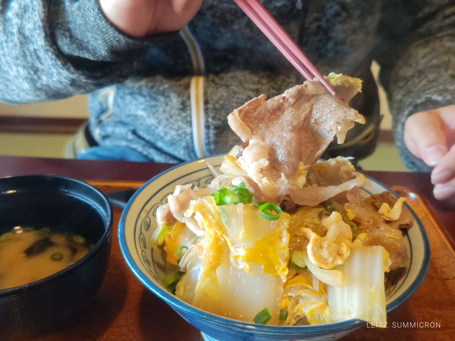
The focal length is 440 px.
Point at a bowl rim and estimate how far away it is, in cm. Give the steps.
Location: (256, 326)
Opposite edges: (124, 258), (413, 292)
Size in pixels = sqrt((413 - 124)**2 + (292 - 258)**2) = 291 px
True size ~ 15.8 cm
Distance = focal length * true size / size in pixels = 440 * 15.8 / 291 = 23.9 cm
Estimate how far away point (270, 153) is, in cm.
29.2
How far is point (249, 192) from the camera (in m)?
0.270
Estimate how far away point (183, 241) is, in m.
0.301
